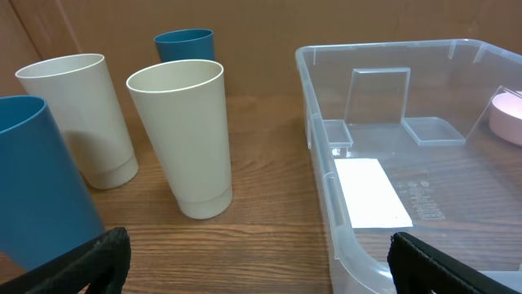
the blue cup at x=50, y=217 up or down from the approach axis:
down
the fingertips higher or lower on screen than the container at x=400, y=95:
lower
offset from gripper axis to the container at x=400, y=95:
right: 22.5 cm, down: 4.0 cm
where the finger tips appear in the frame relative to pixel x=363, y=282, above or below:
above
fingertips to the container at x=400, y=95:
42.0 cm
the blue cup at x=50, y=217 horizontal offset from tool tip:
left: 17.6 cm
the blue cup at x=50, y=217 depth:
21.8 cm
